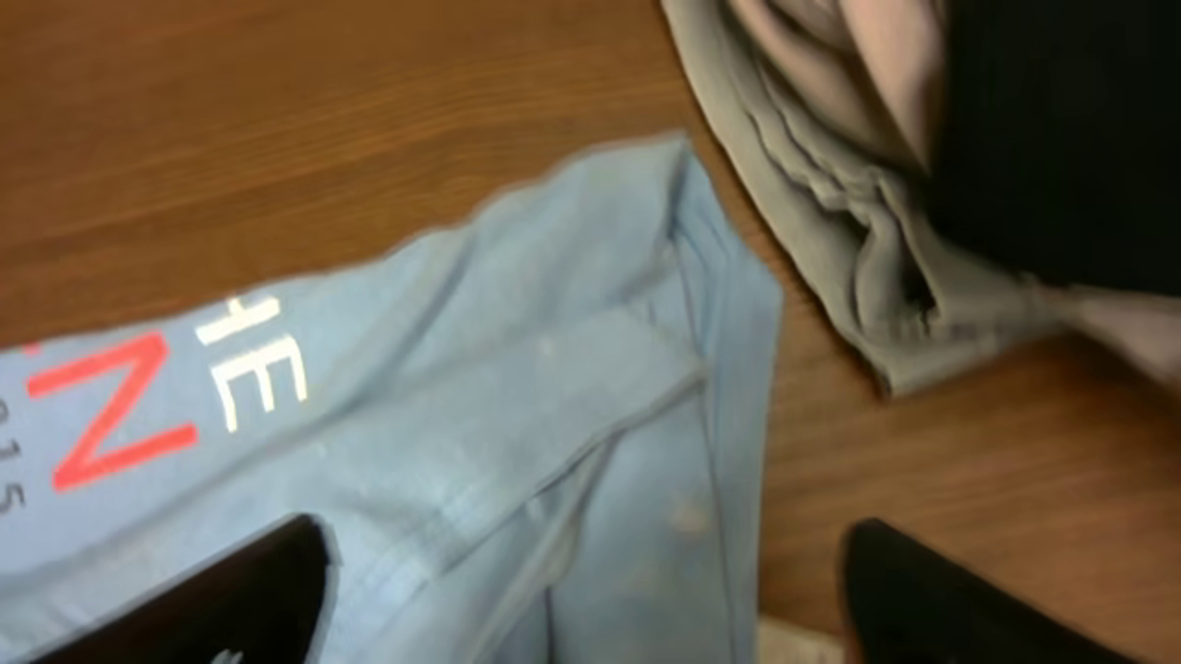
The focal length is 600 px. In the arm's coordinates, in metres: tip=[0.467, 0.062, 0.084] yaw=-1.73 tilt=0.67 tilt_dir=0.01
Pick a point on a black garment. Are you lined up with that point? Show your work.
Black garment: at (1056, 174)
Spot straight below the gripper: (622, 512)
Offset right in the picture ≈ 0.080 m
Offset up in the picture ≈ 0.062 m
Picture right, in the arm's axes = (cos(yaw), sin(yaw)) = (cos(-1.73), sin(-1.73)) = (-0.159, -0.987)
Picture up, in the arm's axes = (-sin(yaw), cos(yaw)) = (0.987, -0.159)
Move = offset right × picture right + offset up × picture up = 0.080 × (-0.159, -0.987) + 0.062 × (0.987, -0.159) = (0.048, -0.089) m
New position = tip + move = (0.467, 0.062) + (0.048, -0.089) = (0.515, -0.027) m
Distance to move = √(0.048² + (-0.089)²) = 0.101 m
Lined up (within 0.02 m)? 0.101 ≥ 0.02, so no
